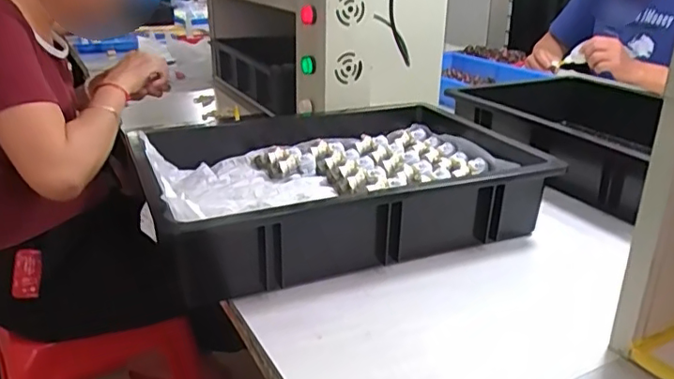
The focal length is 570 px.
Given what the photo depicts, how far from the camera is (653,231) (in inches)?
17.12

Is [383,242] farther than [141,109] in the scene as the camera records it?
No

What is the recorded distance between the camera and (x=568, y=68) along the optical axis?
141.8cm

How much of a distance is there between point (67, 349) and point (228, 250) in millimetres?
647

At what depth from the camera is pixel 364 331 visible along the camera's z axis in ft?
1.631

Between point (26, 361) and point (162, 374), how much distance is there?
34.6 centimetres

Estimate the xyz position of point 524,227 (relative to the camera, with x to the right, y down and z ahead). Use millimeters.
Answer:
(219, 45, 666)

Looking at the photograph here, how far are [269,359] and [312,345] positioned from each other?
0.122 ft

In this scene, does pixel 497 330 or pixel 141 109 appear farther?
pixel 141 109

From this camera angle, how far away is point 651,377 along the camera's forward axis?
44.1 cm

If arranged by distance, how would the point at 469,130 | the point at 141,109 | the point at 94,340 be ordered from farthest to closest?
1. the point at 141,109
2. the point at 94,340
3. the point at 469,130

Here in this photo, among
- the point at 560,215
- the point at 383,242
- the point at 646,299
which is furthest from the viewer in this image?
the point at 560,215

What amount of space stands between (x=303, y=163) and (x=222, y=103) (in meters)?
0.562

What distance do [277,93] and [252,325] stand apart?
2.136ft

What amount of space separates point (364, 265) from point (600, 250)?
30.0cm

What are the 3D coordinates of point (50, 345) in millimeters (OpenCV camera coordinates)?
(-487, 265, 964)

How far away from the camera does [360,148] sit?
0.805m

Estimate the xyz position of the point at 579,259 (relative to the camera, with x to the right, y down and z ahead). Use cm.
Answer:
(27.9, 8.0, 65.4)

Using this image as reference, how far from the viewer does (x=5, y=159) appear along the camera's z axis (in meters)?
0.848

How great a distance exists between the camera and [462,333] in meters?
0.497

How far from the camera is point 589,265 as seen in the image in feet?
2.120

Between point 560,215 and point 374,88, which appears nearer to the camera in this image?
point 560,215

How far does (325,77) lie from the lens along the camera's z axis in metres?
0.898
